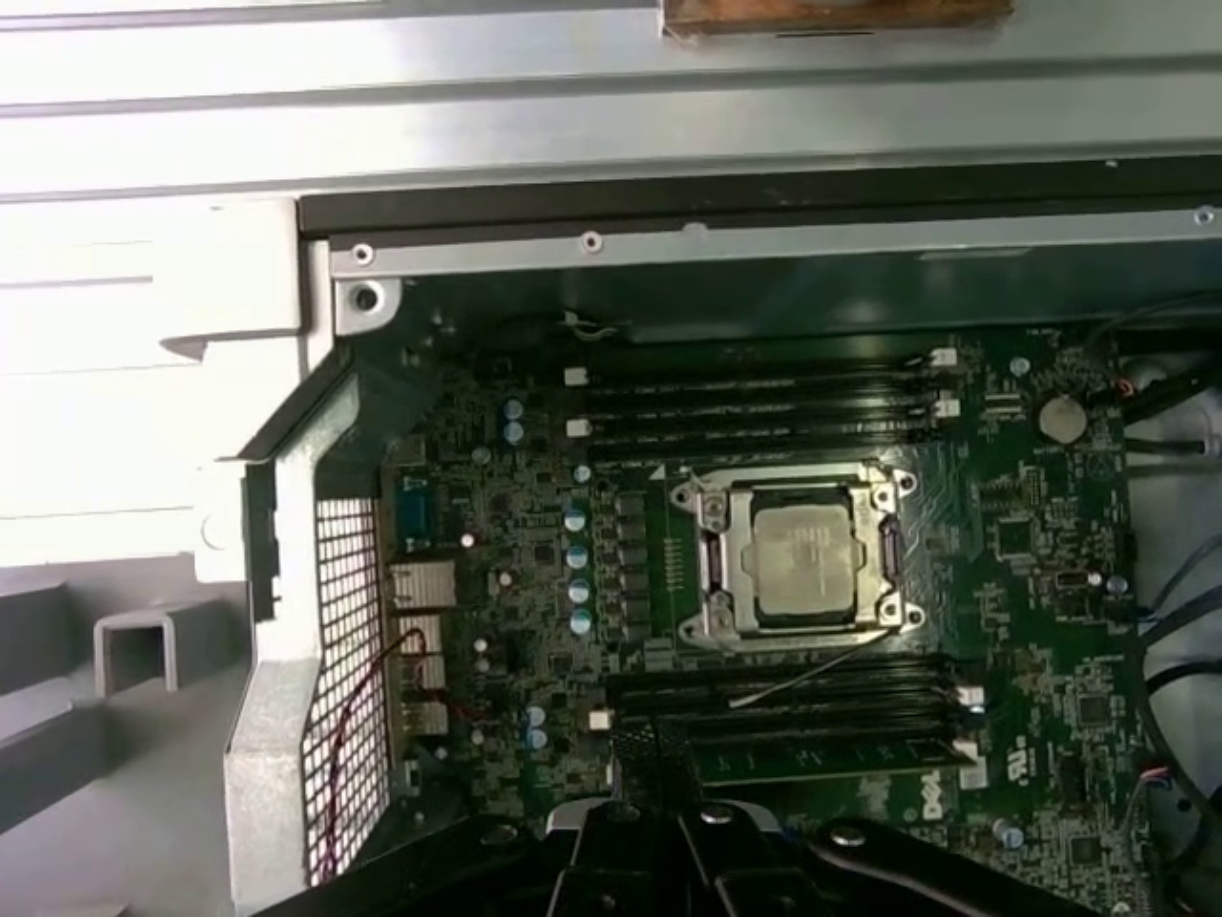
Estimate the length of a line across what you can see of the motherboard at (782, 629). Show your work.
True size ≈ 29.7 cm
Endpoints: (401, 642), (1132, 618)
Size in the image = √((1132 - 401)² + (642 - 618)²) = 731 px
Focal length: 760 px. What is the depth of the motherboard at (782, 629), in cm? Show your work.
Distance = focal length × true size / size in the image = 760 × 29.7 / 731 = 30.9 cm
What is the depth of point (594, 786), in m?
0.307
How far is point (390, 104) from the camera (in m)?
0.336
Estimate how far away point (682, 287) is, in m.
0.206
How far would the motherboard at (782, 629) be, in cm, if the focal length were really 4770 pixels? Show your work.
Distance = focal length × true size / size in the image = 4770 × 29.7 / 731 = 193.8 cm
